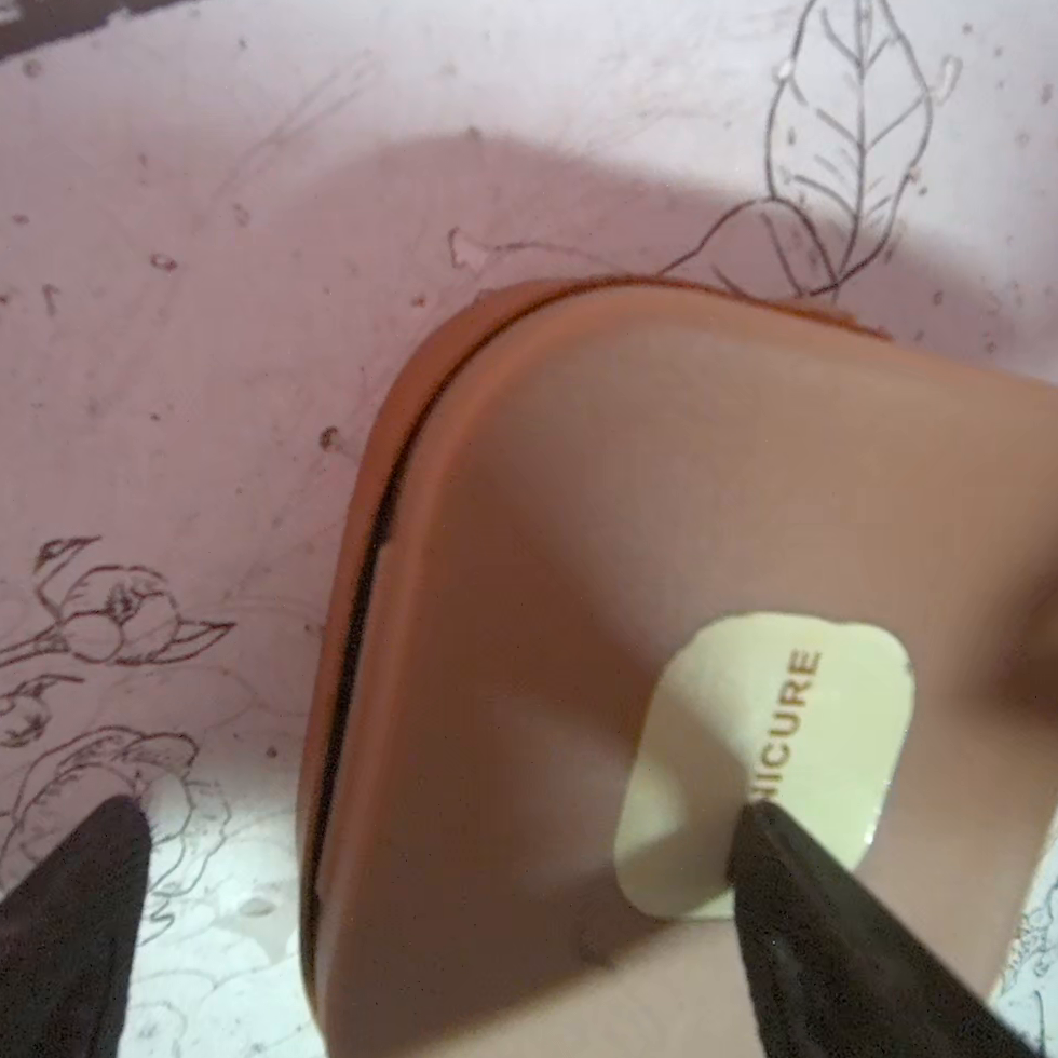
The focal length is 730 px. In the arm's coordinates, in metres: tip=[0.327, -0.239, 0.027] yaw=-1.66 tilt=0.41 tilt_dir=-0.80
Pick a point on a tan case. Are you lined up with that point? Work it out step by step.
Tan case: pixel (646, 460)
Spot straight below the gripper: (443, 846)
Gap right in the image ~ 0.019 m
Gap up in the image ~ 0.050 m
Image right, in the arm's axes = (cos(yaw), sin(yaw)) = (cos(-1.66), sin(-1.66)) = (-0.089, -0.996)
Image up, in the arm's axes = (-sin(yaw), cos(yaw)) = (0.996, -0.089)
Move = gap right * image right + gap up * image up = 0.019 * (-0.089, -0.996) + 0.050 * (0.996, -0.089) = (0.048, -0.023) m
New position = tip + move = (0.327, -0.239) + (0.048, -0.023) = (0.375, -0.262) m
Length of the move = sqrt(0.048**2 + (-0.023)**2) = 0.053 m
Lined up (within 0.02 m)? 0.053 >= 0.02, so no
